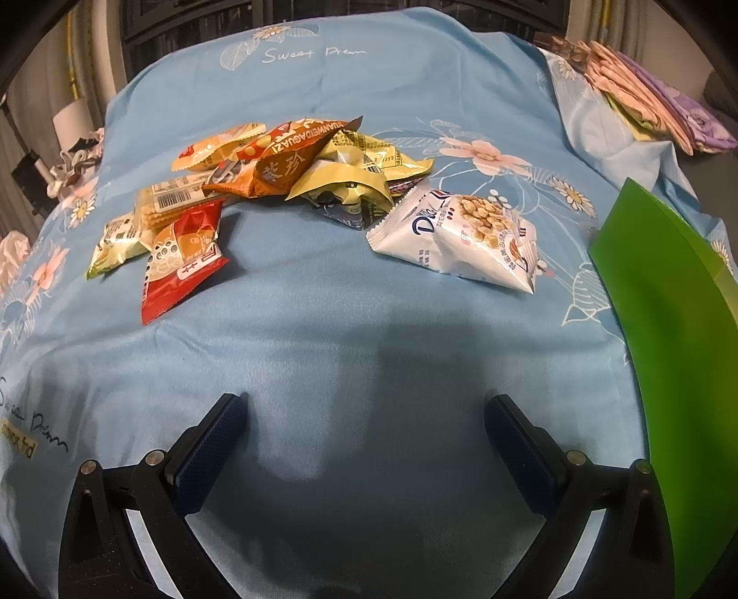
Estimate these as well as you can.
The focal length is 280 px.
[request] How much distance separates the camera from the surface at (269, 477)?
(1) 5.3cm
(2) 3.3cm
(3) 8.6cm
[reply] (3)
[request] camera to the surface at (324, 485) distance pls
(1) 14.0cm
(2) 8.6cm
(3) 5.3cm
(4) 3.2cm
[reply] (2)
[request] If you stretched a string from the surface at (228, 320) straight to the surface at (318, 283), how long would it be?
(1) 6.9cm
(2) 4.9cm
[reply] (2)
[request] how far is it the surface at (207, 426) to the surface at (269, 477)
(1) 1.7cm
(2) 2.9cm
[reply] (2)
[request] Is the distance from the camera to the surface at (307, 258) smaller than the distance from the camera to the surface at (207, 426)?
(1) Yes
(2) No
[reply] (2)
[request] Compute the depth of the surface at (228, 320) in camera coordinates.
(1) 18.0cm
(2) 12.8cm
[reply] (2)
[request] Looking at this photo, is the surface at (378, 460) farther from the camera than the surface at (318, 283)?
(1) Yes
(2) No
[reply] (2)
